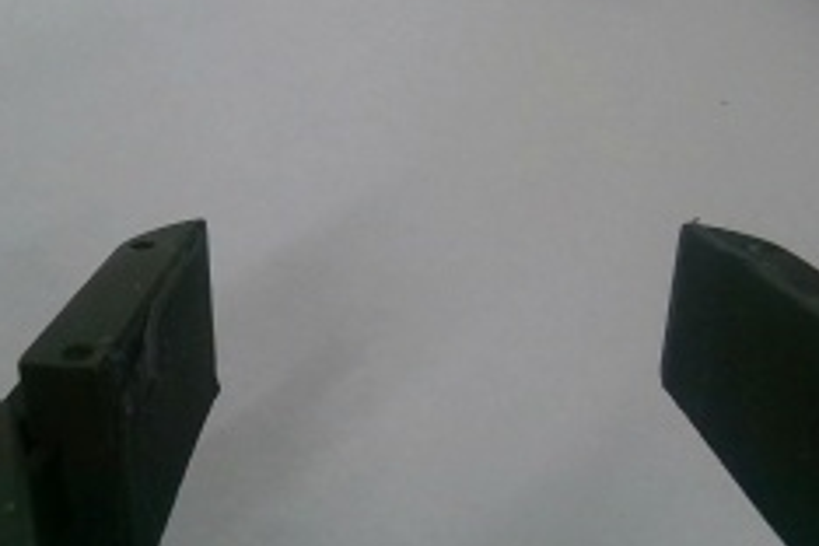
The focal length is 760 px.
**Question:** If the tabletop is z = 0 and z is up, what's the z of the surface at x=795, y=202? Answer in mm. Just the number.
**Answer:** 0

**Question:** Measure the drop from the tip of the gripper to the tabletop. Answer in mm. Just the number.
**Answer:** 56

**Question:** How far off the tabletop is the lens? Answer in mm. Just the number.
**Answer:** 149

